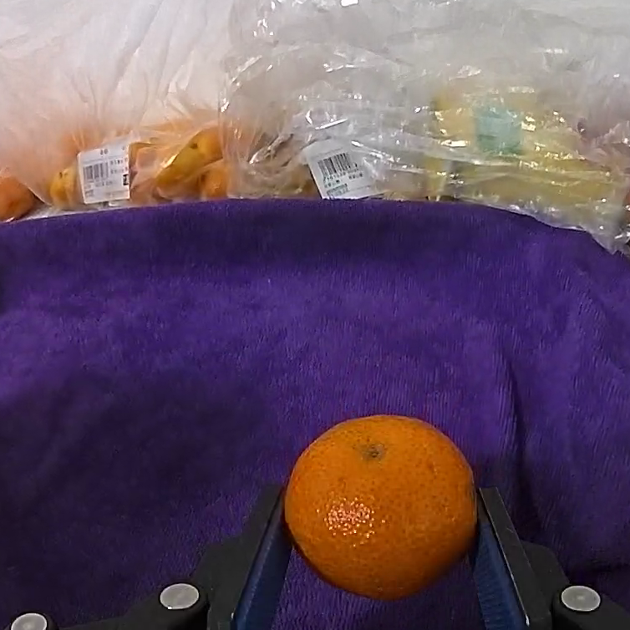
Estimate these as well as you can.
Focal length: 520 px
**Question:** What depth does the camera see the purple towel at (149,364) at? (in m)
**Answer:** Roughly 0.199 metres

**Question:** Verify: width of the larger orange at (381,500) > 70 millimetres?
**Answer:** No

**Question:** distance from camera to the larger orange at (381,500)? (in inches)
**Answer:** Roughly 3.7 inches

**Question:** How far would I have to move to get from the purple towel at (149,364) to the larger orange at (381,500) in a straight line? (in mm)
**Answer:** Roughly 144 millimetres

